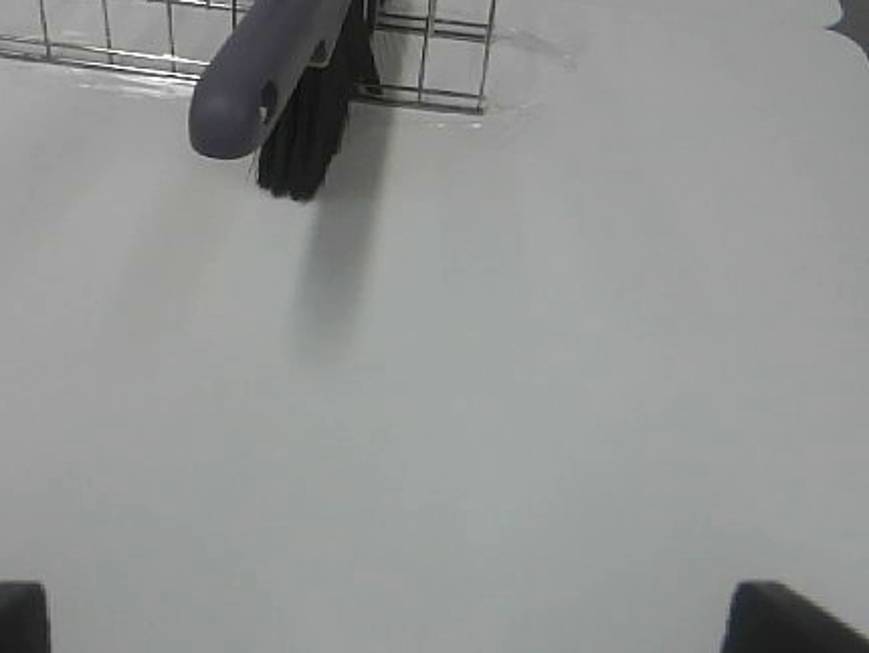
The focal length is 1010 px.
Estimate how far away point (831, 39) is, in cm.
68.4
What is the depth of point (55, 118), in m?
0.566
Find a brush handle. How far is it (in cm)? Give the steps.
Pixel: (290, 29)
Endpoints: (241, 19), (304, 66)
Span in pixels = √((304 - 241)² + (66 - 19)²) = 79 px
Physical span ≈ 3.3 cm
Depth = focal length × physical span / span in pixels = 1010 × 3.3 / 79 = 42.2 cm
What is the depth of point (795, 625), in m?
0.105
